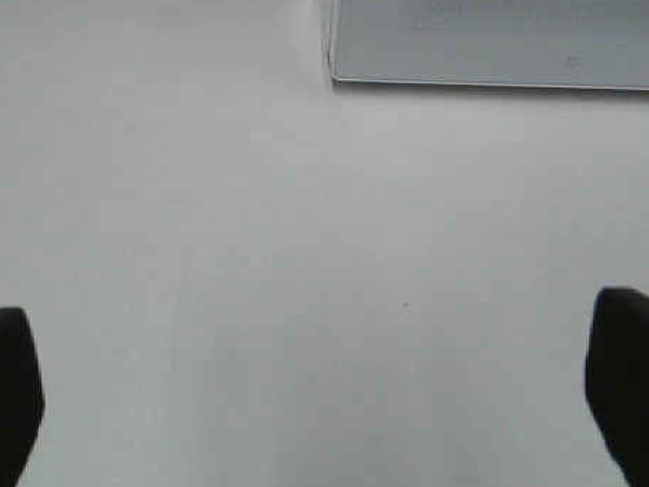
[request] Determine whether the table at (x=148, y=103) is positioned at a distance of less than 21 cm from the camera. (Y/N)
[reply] N
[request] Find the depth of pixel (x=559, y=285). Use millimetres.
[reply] 445 mm
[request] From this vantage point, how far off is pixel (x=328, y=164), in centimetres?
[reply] 49.5 cm
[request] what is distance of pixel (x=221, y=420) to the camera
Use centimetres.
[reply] 38.0 cm
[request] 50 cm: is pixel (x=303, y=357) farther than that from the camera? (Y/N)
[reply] N
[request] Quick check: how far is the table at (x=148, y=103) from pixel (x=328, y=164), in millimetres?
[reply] 145 mm
